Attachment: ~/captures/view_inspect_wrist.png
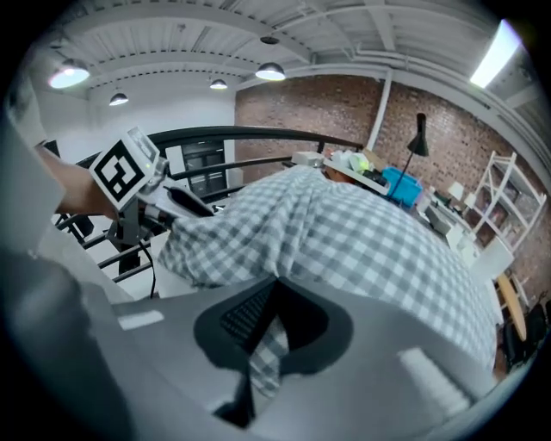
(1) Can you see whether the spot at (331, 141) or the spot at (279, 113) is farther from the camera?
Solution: The spot at (279, 113).
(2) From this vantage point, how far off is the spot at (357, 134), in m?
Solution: 2.13 metres.
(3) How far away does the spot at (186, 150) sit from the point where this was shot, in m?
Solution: 4.63 metres.
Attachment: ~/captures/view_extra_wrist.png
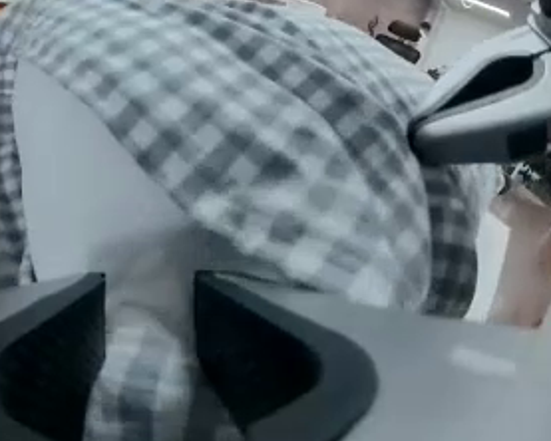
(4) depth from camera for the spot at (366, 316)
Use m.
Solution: 0.10 metres.
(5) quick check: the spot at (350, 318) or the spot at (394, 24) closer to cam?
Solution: The spot at (350, 318).
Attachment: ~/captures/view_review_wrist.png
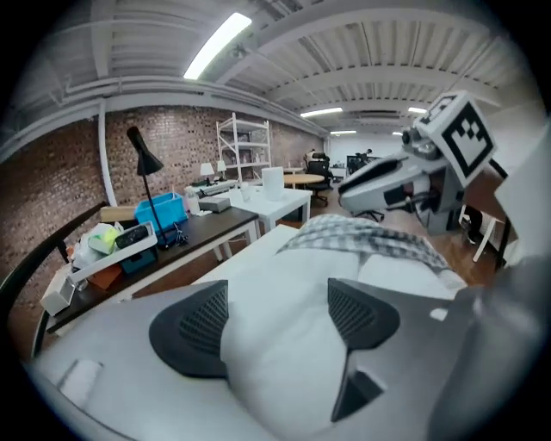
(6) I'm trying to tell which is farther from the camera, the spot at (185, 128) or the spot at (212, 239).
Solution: The spot at (185, 128).
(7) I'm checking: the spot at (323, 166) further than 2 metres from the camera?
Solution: Yep.
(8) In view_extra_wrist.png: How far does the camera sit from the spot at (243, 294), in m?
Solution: 0.11 metres.
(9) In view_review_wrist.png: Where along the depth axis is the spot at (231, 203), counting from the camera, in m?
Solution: 0.92 metres.
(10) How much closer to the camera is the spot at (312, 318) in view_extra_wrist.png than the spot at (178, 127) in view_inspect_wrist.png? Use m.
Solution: 3.66 metres.
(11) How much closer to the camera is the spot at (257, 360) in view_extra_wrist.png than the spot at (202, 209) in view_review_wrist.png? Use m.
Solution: 0.74 metres.
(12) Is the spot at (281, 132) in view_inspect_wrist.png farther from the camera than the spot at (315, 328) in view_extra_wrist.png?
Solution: Yep.
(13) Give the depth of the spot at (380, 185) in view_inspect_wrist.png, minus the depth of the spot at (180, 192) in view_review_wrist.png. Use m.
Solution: -1.56 metres.
